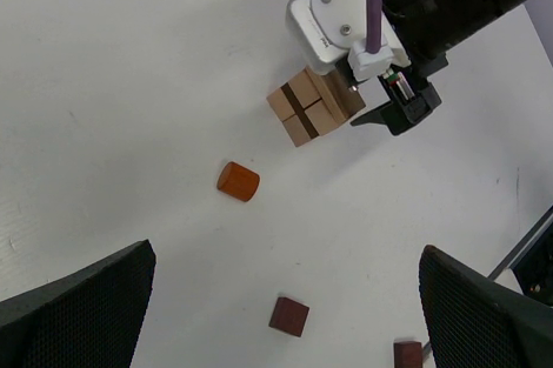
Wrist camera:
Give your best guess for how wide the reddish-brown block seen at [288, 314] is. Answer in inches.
1.3 in.
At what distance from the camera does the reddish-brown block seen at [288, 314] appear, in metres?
0.437 m.
